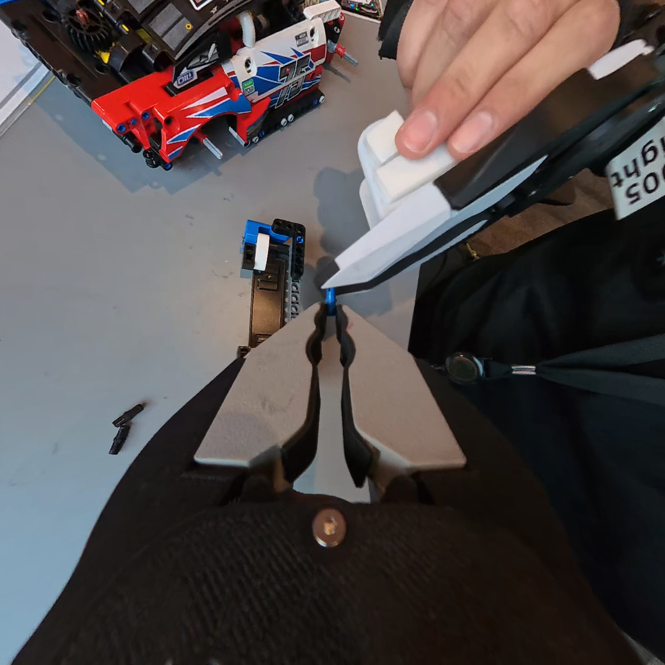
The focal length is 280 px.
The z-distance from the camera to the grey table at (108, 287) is 17.8 centimetres.
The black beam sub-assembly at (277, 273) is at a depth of 21.4 centimetres.
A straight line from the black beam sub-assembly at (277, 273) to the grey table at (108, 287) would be 10.8 centimetres long.
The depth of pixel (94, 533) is 5.2 centimetres.
